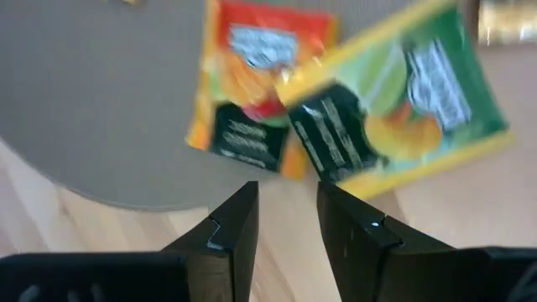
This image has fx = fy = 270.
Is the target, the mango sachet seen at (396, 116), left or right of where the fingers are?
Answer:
Right, as far as I can tell.
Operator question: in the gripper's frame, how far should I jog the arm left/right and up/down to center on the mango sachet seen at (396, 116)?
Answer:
It's 1.6 inches to the right and 1.2 inches up.
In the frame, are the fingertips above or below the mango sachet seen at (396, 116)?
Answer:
The fingertips appear below the mango sachet seen at (396, 116) in the frame.
